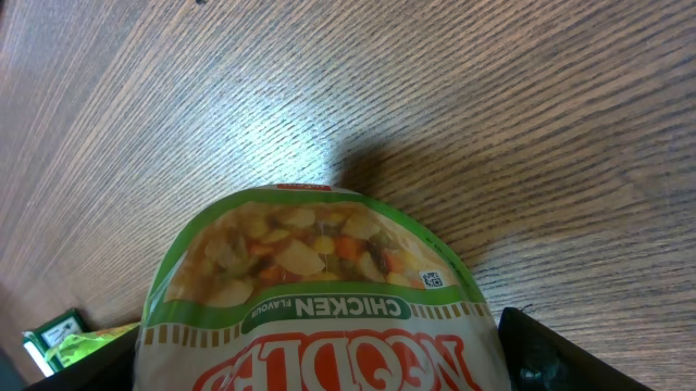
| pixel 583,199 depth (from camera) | 0.099 m. |
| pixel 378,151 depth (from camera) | 0.122 m. |
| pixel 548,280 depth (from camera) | 0.111 m. |
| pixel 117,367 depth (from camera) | 0.065 m. |
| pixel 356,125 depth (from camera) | 0.123 m. |
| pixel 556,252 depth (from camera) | 0.107 m. |
